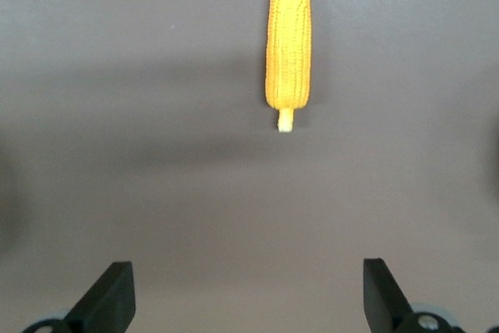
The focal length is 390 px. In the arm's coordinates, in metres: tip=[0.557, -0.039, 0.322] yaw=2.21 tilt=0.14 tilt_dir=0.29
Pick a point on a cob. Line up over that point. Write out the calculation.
Cob: pixel (289, 9)
Spot straight below the gripper: (275, 112)
Error right in the image ≈ 0.016 m
Error up in the image ≈ 0.112 m
Image right, in the arm's axes = (cos(yaw), sin(yaw)) = (cos(2.21), sin(2.21)) = (-0.597, 0.803)
Image up, in the arm's axes = (-sin(yaw), cos(yaw)) = (-0.803, -0.597)
Move = error right × image right + error up × image up = 0.016 × (-0.597, 0.803) + 0.112 × (-0.803, -0.597) = (-0.099, -0.054) m
Goal = tip + move = (0.557, -0.039) + (-0.099, -0.054) = (0.458, -0.093) m
Length of the move = √((-0.099)² + (-0.054)²) = 0.113 m
Lined up to begin with (within 0.02 m)? 0.113 ≥ 0.02, so no
